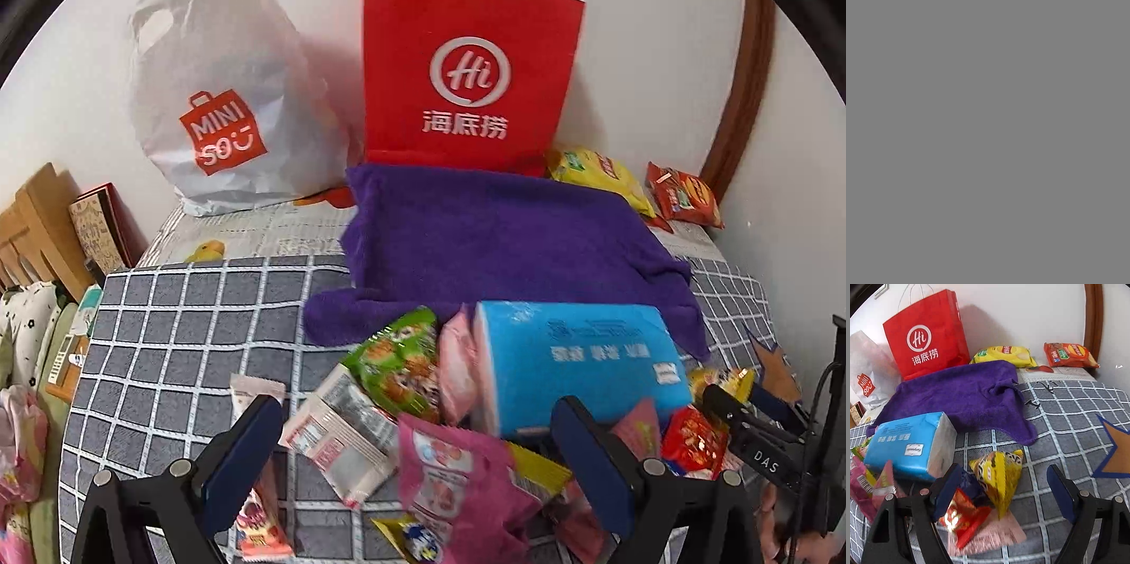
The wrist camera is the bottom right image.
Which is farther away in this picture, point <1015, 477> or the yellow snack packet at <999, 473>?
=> point <1015, 477>
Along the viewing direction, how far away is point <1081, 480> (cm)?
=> 12.3
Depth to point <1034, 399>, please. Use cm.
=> 23.5
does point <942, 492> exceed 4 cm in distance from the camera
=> yes
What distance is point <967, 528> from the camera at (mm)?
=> 90
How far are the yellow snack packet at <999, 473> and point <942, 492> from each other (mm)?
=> 47
